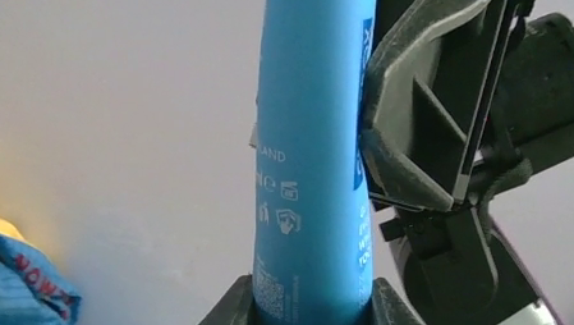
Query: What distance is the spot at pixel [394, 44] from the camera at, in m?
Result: 0.121
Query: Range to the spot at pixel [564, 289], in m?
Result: 0.606
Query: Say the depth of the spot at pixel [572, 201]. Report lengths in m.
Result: 0.592
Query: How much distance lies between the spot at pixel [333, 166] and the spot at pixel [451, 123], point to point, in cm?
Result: 7.1
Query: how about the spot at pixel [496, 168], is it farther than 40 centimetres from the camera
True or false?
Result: false
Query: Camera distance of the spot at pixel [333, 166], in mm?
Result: 108
